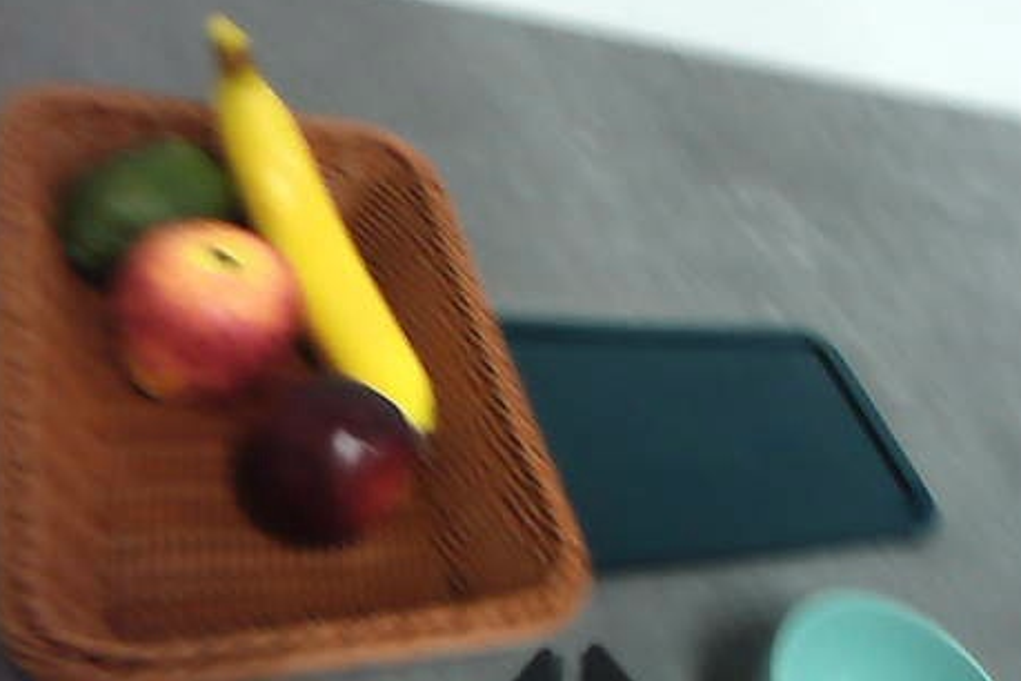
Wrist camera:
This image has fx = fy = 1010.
Operator: The green fruit near <143, 190> vs the brown wicker basket, which is nearer the lens?
Robot: brown wicker basket
Operator: What's the grasp width for the red-orange fruit near <203, 306>? Give it in inches. A rough figure will do. Number only.
Robot: 3
Operator: I need to know which is nearer the camera, the yellow banana or the flat dark tray.
Robot: yellow banana
Operator: If I drew a straight line from the red-orange fruit near <203, 306> to the flat dark tray near <699, 437>, how long would it be? Give it in inches. A rough figure will do. Number only.
Robot: 11
